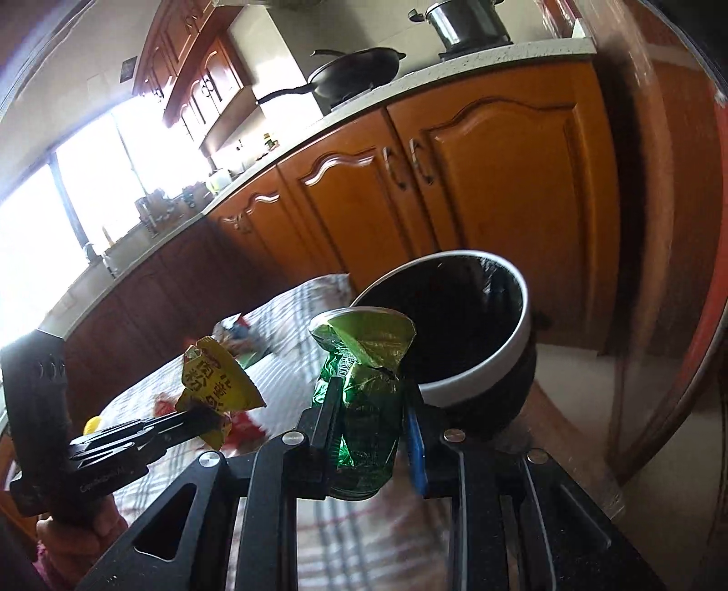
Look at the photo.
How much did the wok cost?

Can't tell from the photo

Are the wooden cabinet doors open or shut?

Shut

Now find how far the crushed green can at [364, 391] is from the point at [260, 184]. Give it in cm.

Around 104.5 centimeters

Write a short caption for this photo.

Handheld grippers pick up litter in a kitchen with wooden cabinets.

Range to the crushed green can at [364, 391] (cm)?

Around 10.1 centimeters

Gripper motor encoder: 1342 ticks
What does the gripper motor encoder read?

The gripper motor encoder reads 1342 ticks.

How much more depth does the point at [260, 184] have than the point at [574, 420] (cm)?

Around 39.7 centimeters

